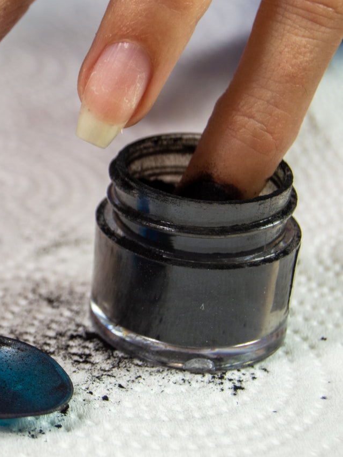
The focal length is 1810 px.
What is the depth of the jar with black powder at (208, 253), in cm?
31.2
